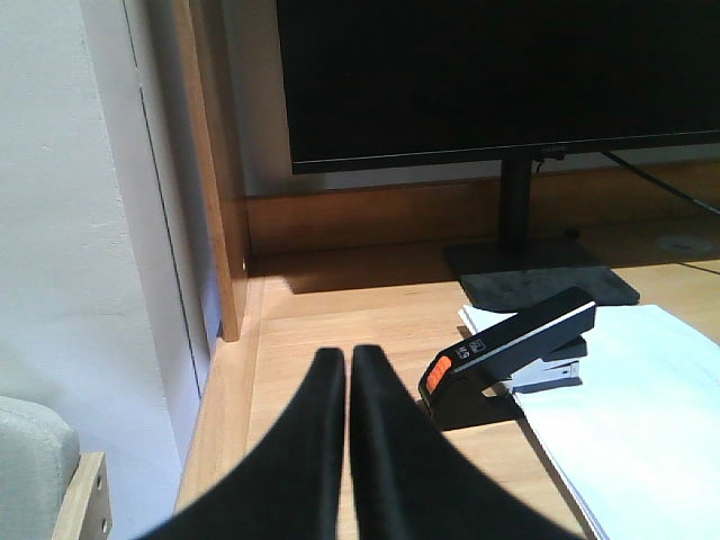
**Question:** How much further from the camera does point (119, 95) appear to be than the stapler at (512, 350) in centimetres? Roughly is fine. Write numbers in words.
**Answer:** Eight centimetres.

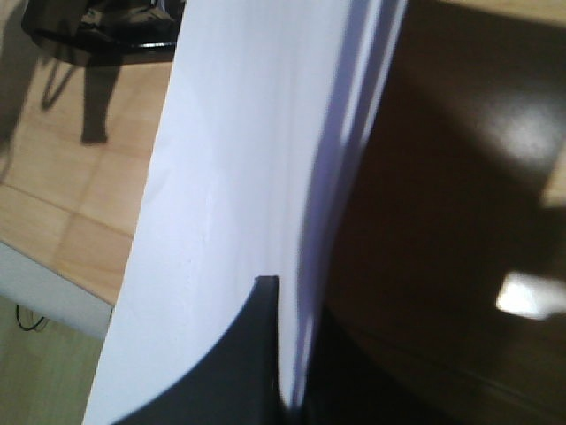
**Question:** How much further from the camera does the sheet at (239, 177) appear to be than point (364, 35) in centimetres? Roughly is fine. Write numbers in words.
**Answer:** Ten centimetres.

